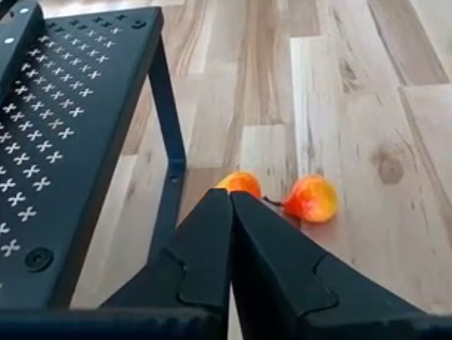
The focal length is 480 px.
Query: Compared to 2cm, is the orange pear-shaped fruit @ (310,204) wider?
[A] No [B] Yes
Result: [B] Yes
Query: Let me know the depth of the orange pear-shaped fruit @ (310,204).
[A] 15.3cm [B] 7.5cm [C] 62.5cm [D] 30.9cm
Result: [D] 30.9cm
